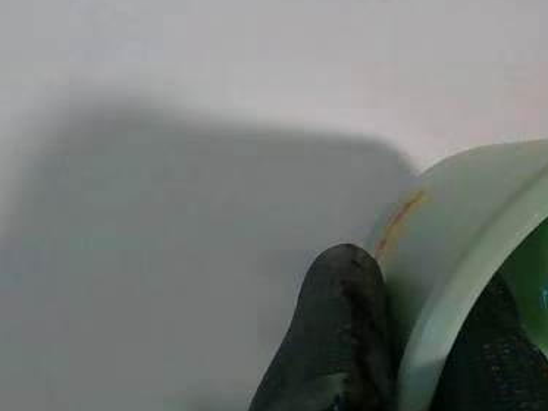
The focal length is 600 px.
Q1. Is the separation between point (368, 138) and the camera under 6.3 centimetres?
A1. No.

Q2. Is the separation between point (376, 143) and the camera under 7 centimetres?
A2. No.

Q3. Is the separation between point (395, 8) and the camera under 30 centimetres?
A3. Yes.

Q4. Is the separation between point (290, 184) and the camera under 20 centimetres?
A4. Yes.

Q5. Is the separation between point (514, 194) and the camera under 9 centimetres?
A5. Yes.

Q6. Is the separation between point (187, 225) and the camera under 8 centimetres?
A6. No.

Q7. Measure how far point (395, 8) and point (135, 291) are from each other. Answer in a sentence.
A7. As the crow flies, point (395, 8) to point (135, 291) is 9.2 centimetres.

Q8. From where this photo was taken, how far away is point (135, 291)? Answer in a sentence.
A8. Seen from the camera, point (135, 291) lies at a depth of 13.3 centimetres.

